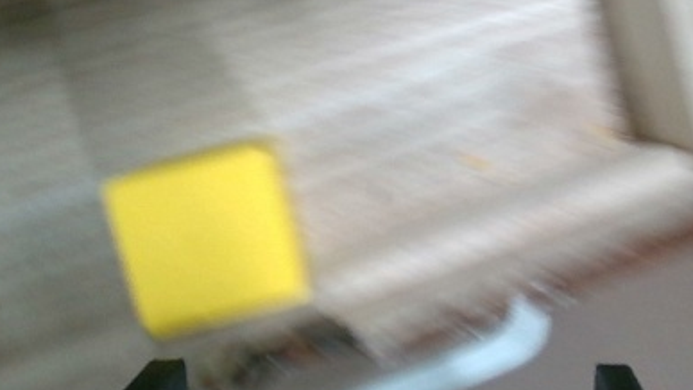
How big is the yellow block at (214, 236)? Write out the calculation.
True size ≈ 5.1 cm
Endpoints: (122, 262), (293, 216)
Apparent size = √((293 - 122)² + (262 - 216)²) = 177 px
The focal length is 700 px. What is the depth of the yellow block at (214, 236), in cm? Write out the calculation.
Distance from the camera = focal length · true size / apparent size = 700 · 5.1 / 177 = 20.2 cm
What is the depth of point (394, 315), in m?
0.210
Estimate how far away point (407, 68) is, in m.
0.264
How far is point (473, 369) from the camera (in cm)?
24.7
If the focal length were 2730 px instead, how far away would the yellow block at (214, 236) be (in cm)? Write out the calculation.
Distance from the camera = focal length · true size / apparent size = 2730 · 5.1 / 177 = 78.7 cm
